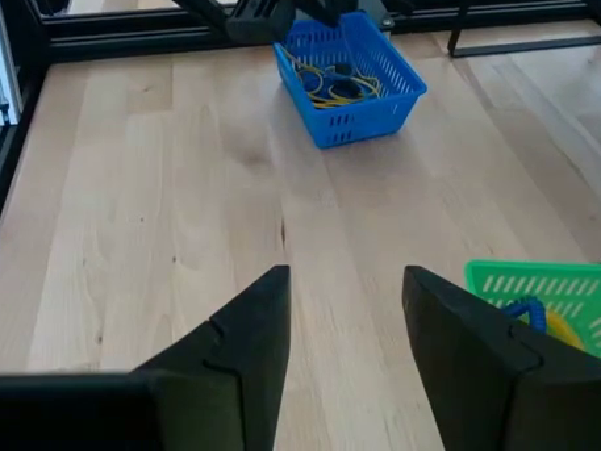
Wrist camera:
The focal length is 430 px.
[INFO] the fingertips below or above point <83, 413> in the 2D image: above
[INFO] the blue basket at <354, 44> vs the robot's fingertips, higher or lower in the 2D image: higher
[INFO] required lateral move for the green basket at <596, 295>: right
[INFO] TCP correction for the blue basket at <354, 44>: 3.6 centimetres to the right, 6.4 centimetres up
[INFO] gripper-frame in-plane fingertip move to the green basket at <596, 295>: 18.1 centimetres to the right, 9.8 centimetres down
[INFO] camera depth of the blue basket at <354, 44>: 48.8 centimetres
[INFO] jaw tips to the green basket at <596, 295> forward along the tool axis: 15.3 centimetres
